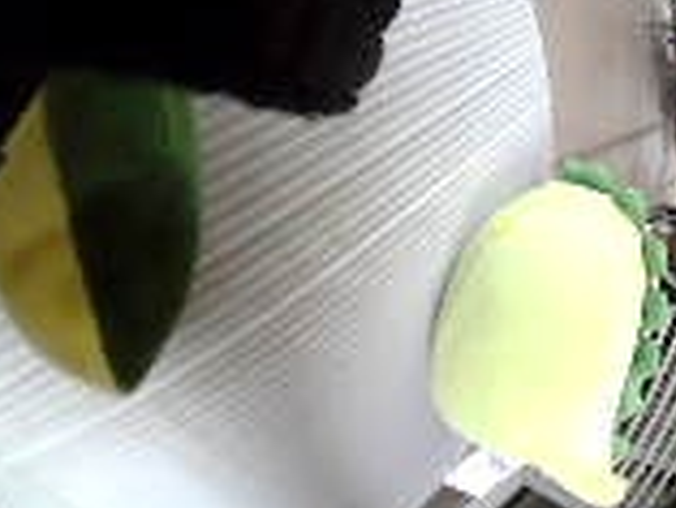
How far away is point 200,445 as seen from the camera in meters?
0.109

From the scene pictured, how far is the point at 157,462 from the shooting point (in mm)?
102

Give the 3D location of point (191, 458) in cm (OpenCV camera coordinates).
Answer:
(-5.5, 8.1, 11.0)

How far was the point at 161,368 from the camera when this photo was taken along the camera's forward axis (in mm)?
92

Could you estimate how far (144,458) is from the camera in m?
0.099

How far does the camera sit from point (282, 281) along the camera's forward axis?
0.104 metres

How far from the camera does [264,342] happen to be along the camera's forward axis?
0.354ft

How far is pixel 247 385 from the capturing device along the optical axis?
0.111 meters

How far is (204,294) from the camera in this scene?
9.2 centimetres

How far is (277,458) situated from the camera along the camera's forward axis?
0.434 ft
